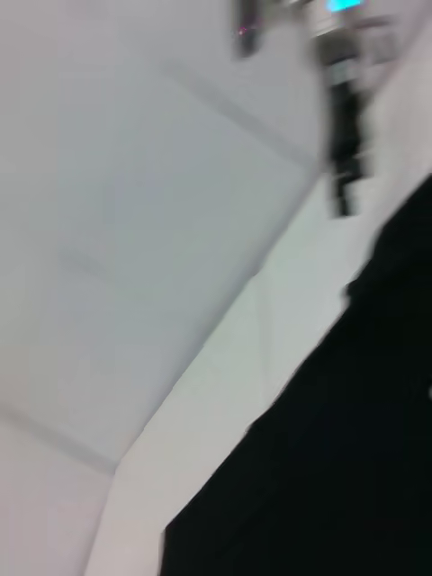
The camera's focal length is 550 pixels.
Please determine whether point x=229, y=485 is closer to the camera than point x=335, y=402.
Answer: no
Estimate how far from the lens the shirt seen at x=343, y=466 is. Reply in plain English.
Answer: The shirt seen at x=343, y=466 has a depth from the camera of 428 mm.
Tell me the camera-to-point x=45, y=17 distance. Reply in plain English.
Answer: The camera sees point x=45, y=17 at a depth of 759 mm.
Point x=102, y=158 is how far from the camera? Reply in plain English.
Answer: Point x=102, y=158 has a depth from the camera of 841 mm.
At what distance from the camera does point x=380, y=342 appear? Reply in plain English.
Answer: From the viewpoint of this photo, point x=380, y=342 is 463 mm away.
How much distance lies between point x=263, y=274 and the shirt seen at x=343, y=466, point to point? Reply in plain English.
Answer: As the crow flies, point x=263, y=274 to the shirt seen at x=343, y=466 is 475 mm.
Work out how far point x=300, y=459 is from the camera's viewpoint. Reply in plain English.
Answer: The distance from the camera to point x=300, y=459 is 491 mm.
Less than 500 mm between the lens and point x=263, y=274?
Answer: no
